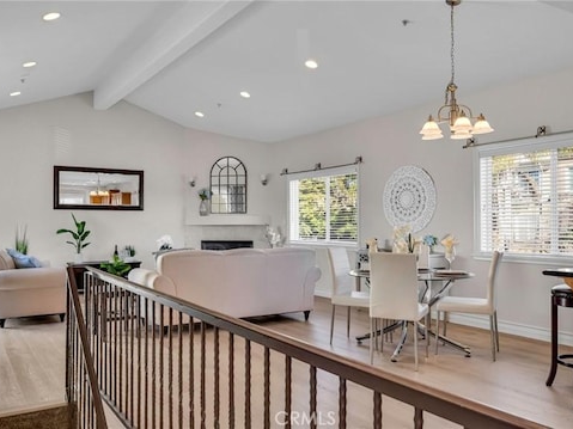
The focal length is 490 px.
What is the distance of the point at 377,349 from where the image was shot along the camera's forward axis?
15.4 ft

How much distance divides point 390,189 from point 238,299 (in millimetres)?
2728

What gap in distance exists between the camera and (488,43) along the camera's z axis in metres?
4.69

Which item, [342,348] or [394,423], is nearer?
[394,423]

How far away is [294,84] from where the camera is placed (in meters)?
6.45

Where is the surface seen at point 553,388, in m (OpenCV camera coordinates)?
(1.92, 1.27, 3.68)

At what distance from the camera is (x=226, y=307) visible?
210 inches

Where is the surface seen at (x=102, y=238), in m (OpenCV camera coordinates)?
(-3.18, 0.41, 8.18)

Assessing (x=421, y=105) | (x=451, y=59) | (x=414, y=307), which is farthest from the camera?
(x=421, y=105)

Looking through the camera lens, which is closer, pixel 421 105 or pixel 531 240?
pixel 531 240

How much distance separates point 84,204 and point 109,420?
5.66 m

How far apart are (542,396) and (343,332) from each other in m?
2.15

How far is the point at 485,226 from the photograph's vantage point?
577cm

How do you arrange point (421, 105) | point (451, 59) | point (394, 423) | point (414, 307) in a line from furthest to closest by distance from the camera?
point (421, 105)
point (451, 59)
point (414, 307)
point (394, 423)

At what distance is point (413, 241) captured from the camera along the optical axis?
4949 millimetres

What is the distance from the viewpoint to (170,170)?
29.2 feet

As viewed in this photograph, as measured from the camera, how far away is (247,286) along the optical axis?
5497 millimetres

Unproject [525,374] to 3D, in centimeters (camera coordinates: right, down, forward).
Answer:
(188, 127, 400)

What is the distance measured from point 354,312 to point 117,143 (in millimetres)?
4978

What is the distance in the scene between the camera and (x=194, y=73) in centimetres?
669

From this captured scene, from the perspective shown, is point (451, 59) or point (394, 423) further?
point (451, 59)

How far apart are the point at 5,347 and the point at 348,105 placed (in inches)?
199

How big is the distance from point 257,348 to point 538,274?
3.01 meters
